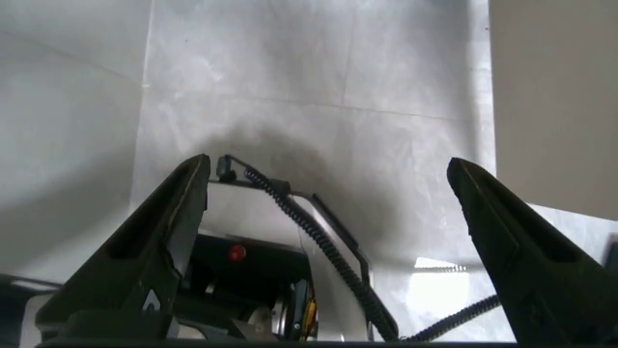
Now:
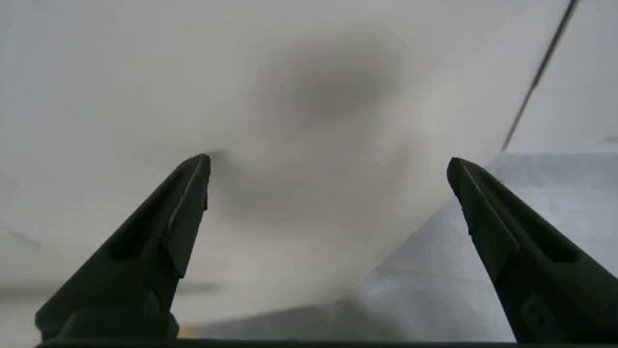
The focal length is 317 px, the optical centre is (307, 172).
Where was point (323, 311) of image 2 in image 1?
[306, 149]
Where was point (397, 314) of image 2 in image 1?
[372, 148]
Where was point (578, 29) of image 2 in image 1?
out of view
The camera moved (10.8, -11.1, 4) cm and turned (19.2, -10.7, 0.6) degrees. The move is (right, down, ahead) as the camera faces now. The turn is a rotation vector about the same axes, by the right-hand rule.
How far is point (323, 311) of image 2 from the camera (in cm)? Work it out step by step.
Match in image 1: (306, 149)
Lens distortion: small
Corrected for the turn = (306, 149) rotated by (-19.2, 10.7, -0.6) degrees = (368, 258)
Parallax in y = 258 - 311 = -53 px
Pixels from centre = 258 - 172 = 86 px
Depth = (focal length * move down - pixels from centre * move ahead) / parallax = (317 * (-11.1) - 86 * 4) / (-53) = (-3518.7 - 344) / (-53) = -3862.7 / (-53) = 72.9 cm
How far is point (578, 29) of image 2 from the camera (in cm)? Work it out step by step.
Match in image 1: out of view, so can't triangulate
Estimated depth ~ 27.0 cm
